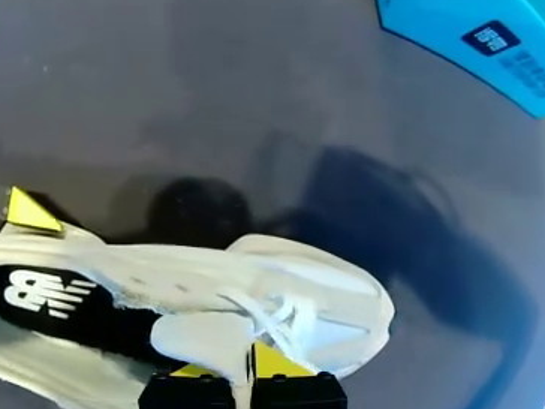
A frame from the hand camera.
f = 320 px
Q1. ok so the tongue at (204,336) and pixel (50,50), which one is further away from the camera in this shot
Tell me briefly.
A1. Of the tongue at (204,336) and pixel (50,50), the one farther from the camera is pixel (50,50).

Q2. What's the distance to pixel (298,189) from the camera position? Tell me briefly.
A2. The range from the camera to pixel (298,189) is 23.6 centimeters.

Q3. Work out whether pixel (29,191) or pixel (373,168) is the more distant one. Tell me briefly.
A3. Of pixel (29,191) and pixel (373,168), the one farther from the camera is pixel (373,168).

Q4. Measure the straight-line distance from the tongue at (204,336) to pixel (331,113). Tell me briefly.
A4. The tongue at (204,336) and pixel (331,113) sit about 20.2 centimeters from each other.

